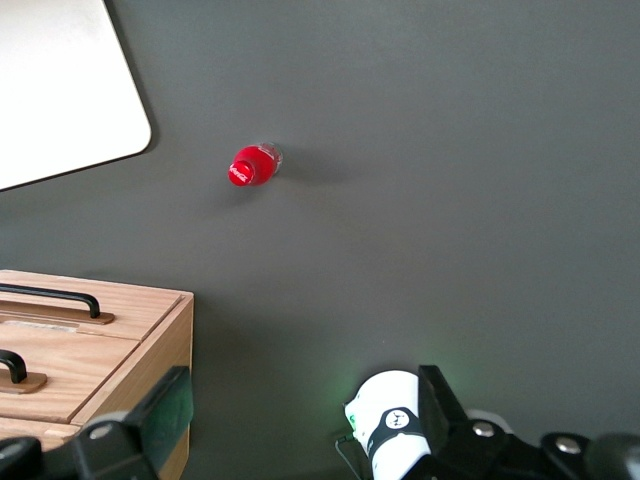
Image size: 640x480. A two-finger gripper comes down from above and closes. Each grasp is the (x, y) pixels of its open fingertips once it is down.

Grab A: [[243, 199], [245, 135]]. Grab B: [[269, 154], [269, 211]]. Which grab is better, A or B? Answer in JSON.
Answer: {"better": "A", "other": "slips"}

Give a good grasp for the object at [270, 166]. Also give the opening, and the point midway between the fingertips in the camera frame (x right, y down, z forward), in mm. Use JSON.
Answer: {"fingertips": [[253, 198], [258, 140]], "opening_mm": 73, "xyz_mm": [-86, -89, 486]}

